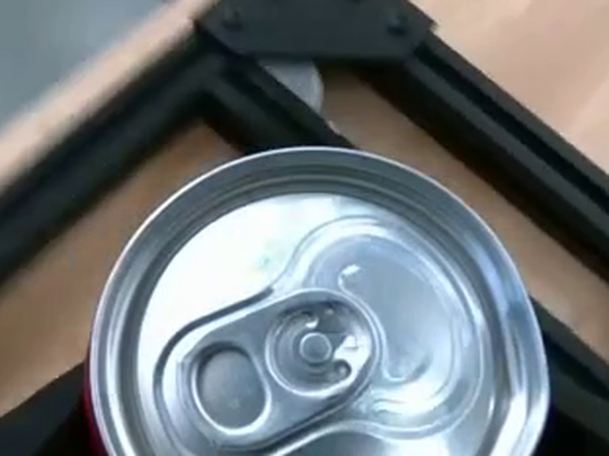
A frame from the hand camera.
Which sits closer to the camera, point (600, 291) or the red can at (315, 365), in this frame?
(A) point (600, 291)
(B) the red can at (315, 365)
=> B
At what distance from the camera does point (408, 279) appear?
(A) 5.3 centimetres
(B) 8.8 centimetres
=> B
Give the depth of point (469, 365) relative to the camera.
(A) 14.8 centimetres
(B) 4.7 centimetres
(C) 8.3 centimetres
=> C
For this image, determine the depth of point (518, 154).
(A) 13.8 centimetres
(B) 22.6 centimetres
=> B
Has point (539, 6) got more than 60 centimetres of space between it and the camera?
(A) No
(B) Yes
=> A
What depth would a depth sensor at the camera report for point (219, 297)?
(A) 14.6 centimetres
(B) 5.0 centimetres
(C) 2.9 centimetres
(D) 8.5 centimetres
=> D
